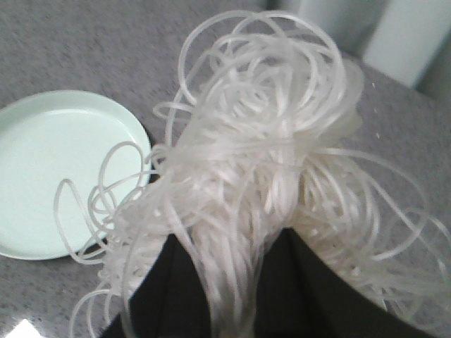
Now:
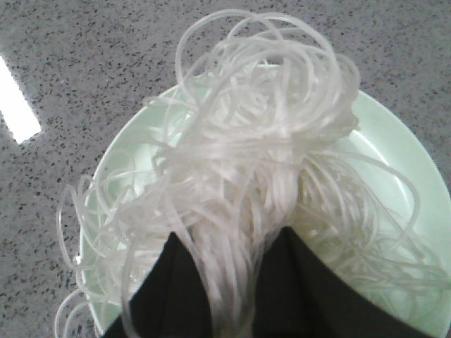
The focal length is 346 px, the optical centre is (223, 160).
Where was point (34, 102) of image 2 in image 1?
out of view
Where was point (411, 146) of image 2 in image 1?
[132, 122]
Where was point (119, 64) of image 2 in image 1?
out of view
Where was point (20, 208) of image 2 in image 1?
out of view
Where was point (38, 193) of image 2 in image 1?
out of view
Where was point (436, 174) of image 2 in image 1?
[142, 132]
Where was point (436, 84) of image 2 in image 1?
[156, 92]
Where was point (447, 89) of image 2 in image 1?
[161, 94]
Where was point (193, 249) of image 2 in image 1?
moved
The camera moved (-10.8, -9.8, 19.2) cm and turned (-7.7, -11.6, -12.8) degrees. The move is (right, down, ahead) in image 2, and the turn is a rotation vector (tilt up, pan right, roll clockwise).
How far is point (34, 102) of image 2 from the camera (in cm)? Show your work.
In image 1: out of view, so can't triangulate
Depth by eye ≈ 22.3 cm
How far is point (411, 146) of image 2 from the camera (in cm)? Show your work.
In image 1: (132, 122)
Lens distortion: small
With the camera's turn undone = (132, 122) rotated by (7.7, 11.6, 12.8) degrees = (218, 64)
Parallax in x = 218 - 411 = -193 px
Pixels from centre = 218 - 223 = -5 px
Depth = (focal length × move right - pixels from centre × move ahead) / parallax = (346 × (-10.8) - (-5) × 19.2) / (-193) = (-3736.8 - (-96)) / (-193) = -3640.8 / (-193) = 18.9 cm
